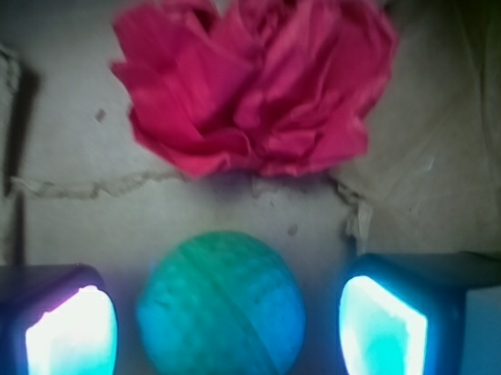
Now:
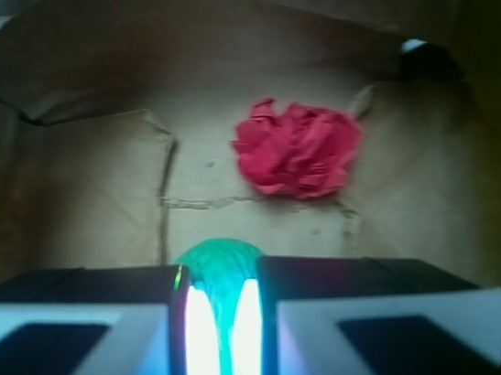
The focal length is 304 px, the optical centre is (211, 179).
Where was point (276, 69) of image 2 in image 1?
out of view
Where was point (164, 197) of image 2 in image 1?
[16, 178]
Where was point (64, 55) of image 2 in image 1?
out of view
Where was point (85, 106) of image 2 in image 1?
out of view
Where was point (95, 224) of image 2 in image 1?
out of view
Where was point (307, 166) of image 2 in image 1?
[279, 115]
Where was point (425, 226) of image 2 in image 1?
[468, 214]
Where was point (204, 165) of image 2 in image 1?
[88, 115]
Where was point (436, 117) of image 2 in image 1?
[493, 28]
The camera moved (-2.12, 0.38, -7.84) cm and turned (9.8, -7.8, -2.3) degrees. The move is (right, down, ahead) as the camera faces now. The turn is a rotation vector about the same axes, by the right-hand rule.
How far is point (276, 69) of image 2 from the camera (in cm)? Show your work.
Same point in image 1: out of view, so can't triangulate
Depth: about 18.0 cm
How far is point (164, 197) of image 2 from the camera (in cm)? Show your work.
Same point in image 1: (16, 178)
Lens distortion: too large to triangulate
Depth: about 17.8 cm
